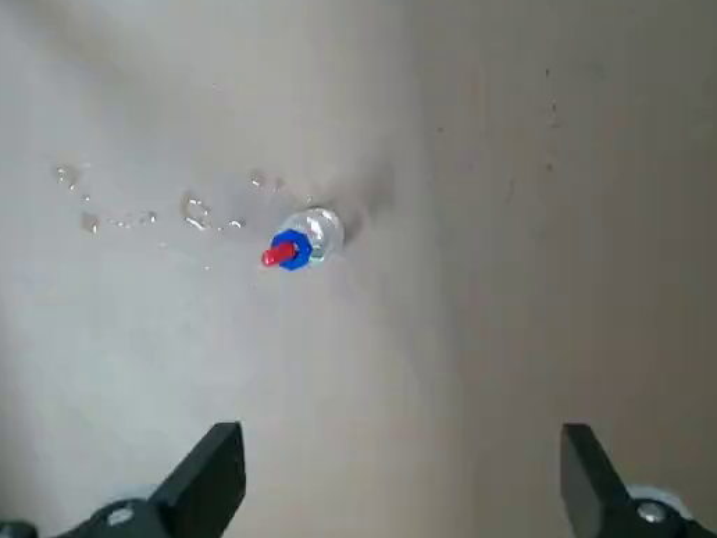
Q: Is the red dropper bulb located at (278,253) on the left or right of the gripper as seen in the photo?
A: left
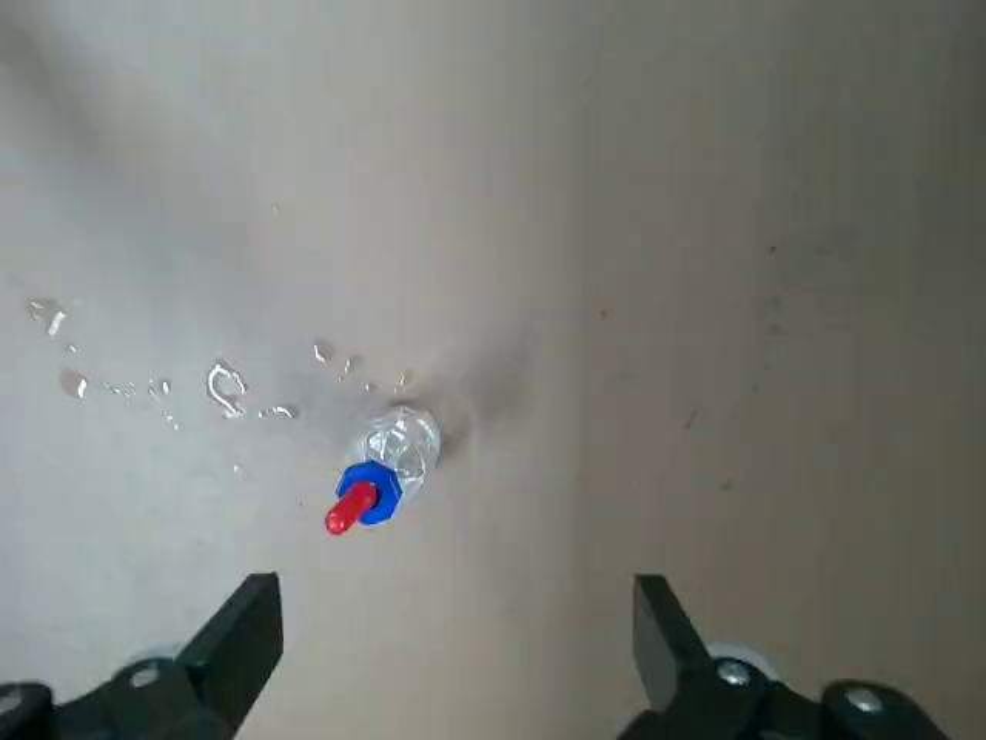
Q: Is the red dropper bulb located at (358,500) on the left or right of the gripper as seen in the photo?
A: left
